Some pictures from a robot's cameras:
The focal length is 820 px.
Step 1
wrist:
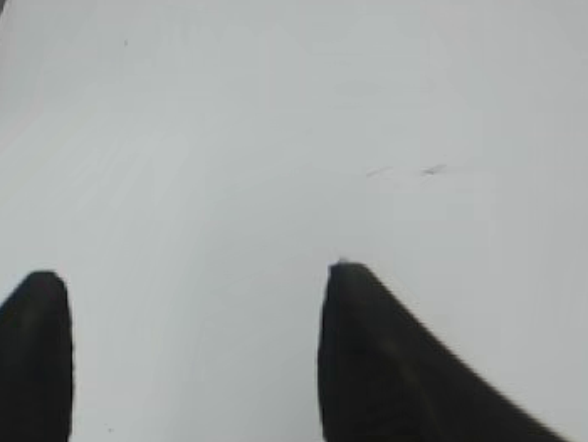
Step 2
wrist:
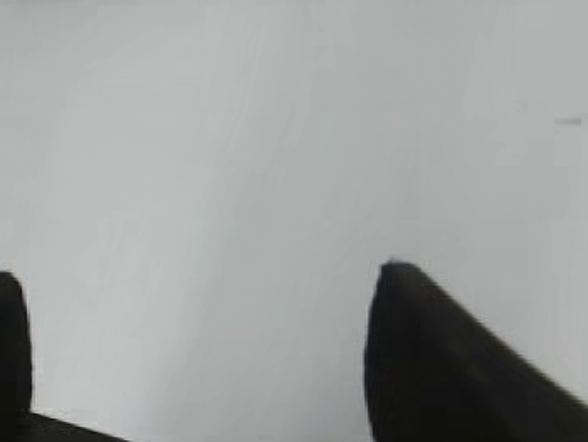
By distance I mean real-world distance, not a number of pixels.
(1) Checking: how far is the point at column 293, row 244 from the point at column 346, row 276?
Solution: ~2.5cm
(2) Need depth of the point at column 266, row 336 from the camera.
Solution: ~33.7cm
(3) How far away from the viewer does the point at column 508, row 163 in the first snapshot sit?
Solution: ~41.6cm
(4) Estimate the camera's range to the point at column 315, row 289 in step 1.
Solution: ~37.0cm
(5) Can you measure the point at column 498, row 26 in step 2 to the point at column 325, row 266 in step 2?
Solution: ~13.8cm
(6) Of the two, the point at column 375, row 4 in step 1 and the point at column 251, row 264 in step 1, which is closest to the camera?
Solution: the point at column 251, row 264 in step 1
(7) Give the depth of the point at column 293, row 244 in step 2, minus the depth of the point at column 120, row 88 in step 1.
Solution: -6.1cm
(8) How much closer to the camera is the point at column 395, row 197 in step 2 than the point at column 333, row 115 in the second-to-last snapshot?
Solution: 6.0cm
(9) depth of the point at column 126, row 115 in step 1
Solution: ~40.1cm
